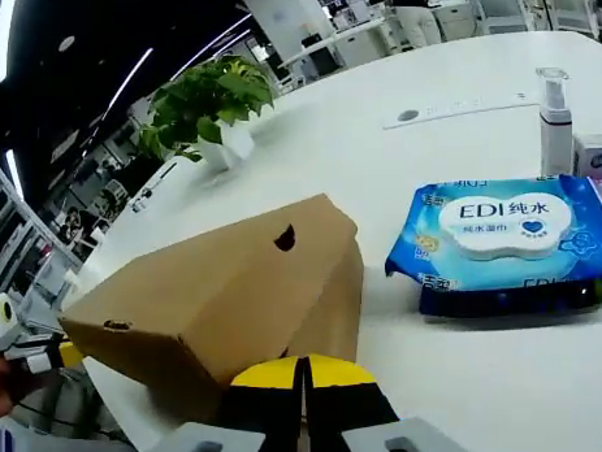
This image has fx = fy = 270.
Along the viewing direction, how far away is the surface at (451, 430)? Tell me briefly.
From the lens, the surface at (451, 430) is about 11.6 centimeters away.
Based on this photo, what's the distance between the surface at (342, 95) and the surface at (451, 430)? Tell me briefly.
The surface at (342, 95) and the surface at (451, 430) sit about 74.2 centimeters from each other.
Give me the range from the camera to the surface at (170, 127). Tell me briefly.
Looking through the camera, the surface at (170, 127) is about 55.7 centimeters away.
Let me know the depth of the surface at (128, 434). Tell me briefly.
The surface at (128, 434) has a depth from the camera of 22.8 centimeters.
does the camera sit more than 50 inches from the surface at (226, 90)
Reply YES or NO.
NO.
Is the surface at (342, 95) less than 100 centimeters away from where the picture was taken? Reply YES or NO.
YES.
